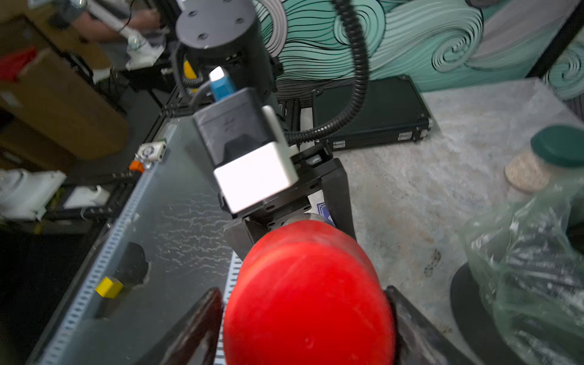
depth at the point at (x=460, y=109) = 58.8 cm
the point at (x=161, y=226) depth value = 54.4 cm
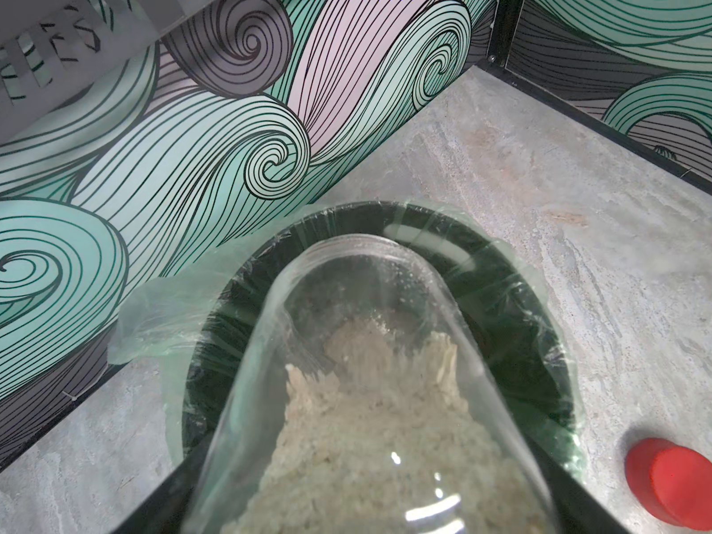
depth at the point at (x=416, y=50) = 46.7 cm
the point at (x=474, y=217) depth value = 44.8 cm
